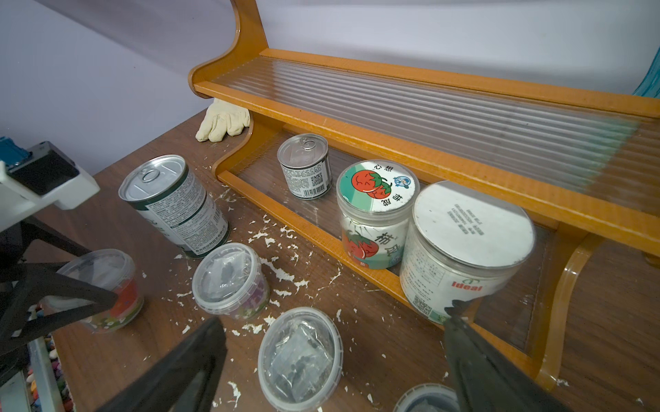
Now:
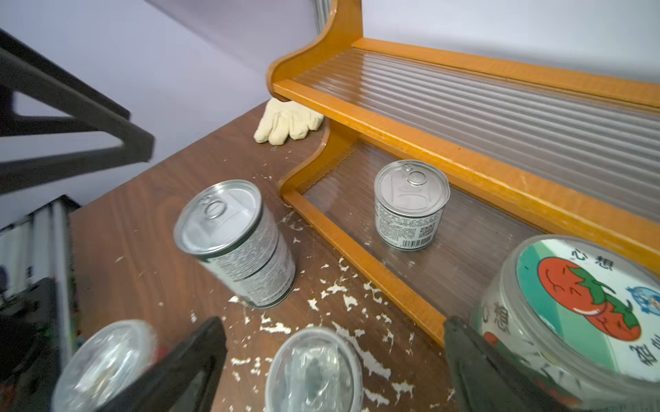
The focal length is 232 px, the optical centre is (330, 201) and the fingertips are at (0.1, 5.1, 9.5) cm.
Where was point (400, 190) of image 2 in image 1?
[296, 153]
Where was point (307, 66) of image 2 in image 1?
[222, 70]
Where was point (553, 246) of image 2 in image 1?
[366, 164]
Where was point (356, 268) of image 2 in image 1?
[275, 218]
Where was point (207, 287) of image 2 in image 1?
[155, 253]
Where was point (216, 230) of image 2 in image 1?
[151, 188]
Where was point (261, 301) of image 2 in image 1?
[198, 250]
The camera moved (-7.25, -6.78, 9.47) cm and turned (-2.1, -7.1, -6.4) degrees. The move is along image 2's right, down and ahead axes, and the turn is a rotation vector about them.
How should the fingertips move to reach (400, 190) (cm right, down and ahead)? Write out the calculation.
In image 1: (296, 153)
Lens distortion: small
Corrected for the turn = (296, 153) rotated by (2.1, 7.1, 6.4) degrees = (331, 143)
Disparity in x = 331 - 400 = -69 px
Pixels from centre = 331 - 330 = 1 px
Depth = (focal length × move right - pixels from centre × move ahead) / disparity = (232 × (-7.25) - 1 × 9.47) / (-69) = (-1682 - 9.47) / (-69) = -1691.47 / (-69) = 24.5 cm
Right of the camera ≈ 7.4 cm
Down from the camera ≈ -1.0 cm
From the fingertips = (right, down, depth) - fingertips = (7.4, -1.0, 24.5) - (0.1, 5.1, 9.5) = (7.3, -6.1, 15.0) cm
Between the fingers? no
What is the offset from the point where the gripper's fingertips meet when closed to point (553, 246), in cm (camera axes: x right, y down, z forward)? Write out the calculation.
In image 1: (366, 164)
Lens distortion: small
Corrected for the turn = (366, 164) rotated by (2.1, 7.1, 6.4) degrees = (401, 160)
Disparity in x = 401 - 553 = -152 px
Pixels from centre = 401 - 330 = 71 px
Depth = (focal length × move right - pixels from centre × move ahead) / disparity = (232 × (-7.25) - 71 × 9.47) / (-152) = (-1682 - 672.37) / (-152) = -2354.37 / (-152) = 15.5 cm
Right of the camera ≈ 15.0 cm
Down from the camera ≈ 2.8 cm
From the fingertips = (right, down, depth) - fingertips = (15.0, 2.8, 15.5) - (0.1, 5.1, 9.5) = (14.9, -2.3, 6.0) cm
Between the fingers? no
